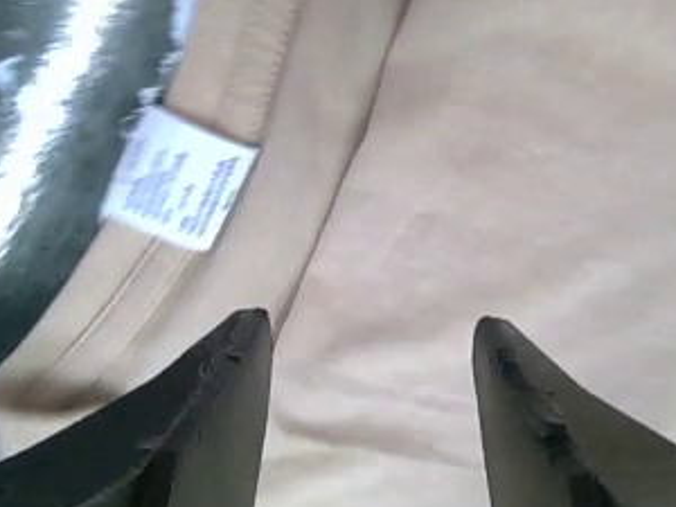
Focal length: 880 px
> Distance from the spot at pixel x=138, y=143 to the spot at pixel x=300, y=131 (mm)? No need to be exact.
Estimated: 41 millimetres.
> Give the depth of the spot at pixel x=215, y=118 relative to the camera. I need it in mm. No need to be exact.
Somewhere near 221 millimetres.
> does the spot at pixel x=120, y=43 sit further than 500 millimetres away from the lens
No.
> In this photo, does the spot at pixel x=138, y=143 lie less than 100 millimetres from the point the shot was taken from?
No.
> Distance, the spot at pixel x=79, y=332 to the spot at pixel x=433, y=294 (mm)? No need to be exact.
It comes to 97 millimetres.
